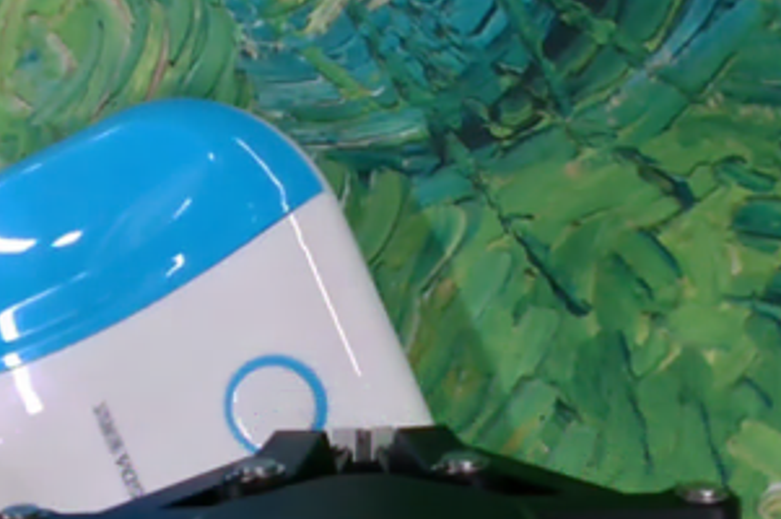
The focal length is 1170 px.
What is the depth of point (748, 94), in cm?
27.7
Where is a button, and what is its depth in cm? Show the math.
Position in the image: (273, 393)
Endpoints: (227, 413), (319, 384)
Size in the image = sqrt((319 - 227)**2 + (413 - 384)**2) = 96 px
Physical size ~ 2.6 cm
Depth = focal length * physical size / size in the image = 1170 * 2.6 / 96 = 31.7 cm
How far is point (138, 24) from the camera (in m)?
0.327
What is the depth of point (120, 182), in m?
0.310
